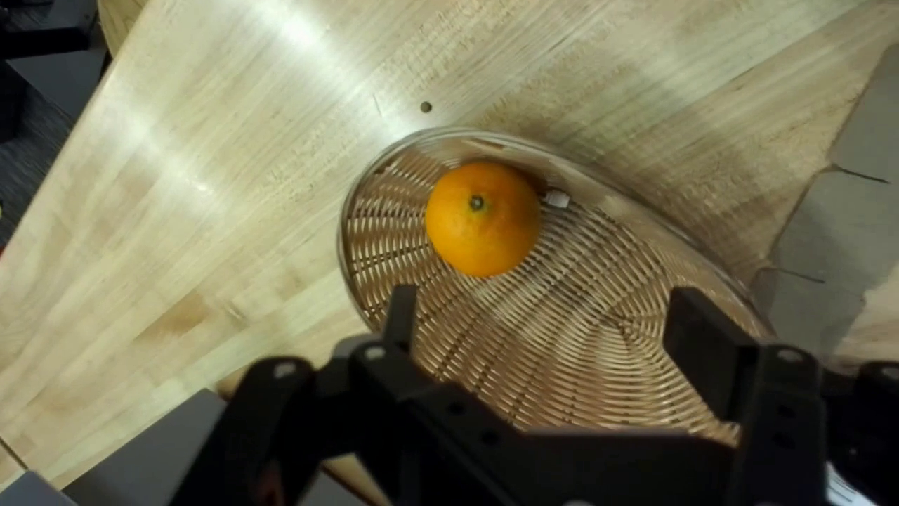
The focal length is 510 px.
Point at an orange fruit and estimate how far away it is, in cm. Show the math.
Location: (482, 213)
Endpoints: (482, 161), (482, 277)
Size in pixels = 277 − 161 = 116 px
Actual size ≈ 5.6 cm
Depth = focal length × actual size / size in pixels = 510 × 5.6 / 116 = 24.6 cm
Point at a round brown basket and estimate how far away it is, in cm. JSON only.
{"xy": [541, 334], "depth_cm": 30.2}
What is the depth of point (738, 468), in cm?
7.5
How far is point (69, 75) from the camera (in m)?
1.573
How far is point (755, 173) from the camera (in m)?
0.233
